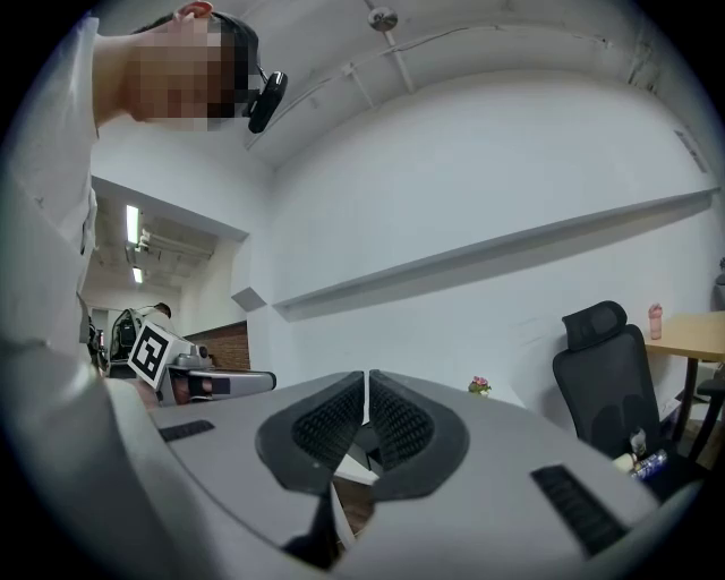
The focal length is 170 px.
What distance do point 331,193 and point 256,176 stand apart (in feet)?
3.361

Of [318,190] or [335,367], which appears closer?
[335,367]

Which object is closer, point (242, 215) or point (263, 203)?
point (242, 215)

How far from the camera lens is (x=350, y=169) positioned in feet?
3.552

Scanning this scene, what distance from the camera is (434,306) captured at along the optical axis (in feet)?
2.844

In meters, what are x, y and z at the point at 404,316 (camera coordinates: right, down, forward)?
(0.218, 0.158, 0.929)

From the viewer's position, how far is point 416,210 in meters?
0.826

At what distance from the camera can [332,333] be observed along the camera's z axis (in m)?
1.126

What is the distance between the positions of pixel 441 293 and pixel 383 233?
44.3 centimetres

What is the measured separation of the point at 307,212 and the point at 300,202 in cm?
16.9

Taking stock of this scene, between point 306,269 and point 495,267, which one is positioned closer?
point 495,267

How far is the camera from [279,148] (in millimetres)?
1382

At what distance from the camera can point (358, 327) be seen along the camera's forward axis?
1.048m

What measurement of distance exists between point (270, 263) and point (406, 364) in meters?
1.274

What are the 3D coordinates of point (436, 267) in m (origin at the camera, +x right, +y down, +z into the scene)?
(0.384, -0.109, 0.884)

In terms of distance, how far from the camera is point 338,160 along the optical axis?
1.164 meters

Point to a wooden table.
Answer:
(687,335)

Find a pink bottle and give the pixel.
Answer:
(656, 322)

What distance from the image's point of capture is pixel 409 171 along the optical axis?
87.5 centimetres
